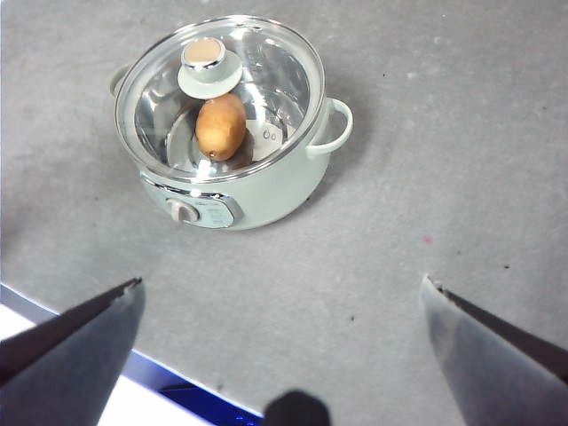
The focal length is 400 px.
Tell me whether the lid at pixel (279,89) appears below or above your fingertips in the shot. above
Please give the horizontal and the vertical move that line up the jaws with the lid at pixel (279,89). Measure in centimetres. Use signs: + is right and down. -1, -3
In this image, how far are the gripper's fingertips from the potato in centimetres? 36
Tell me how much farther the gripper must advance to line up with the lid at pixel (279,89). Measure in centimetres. 43
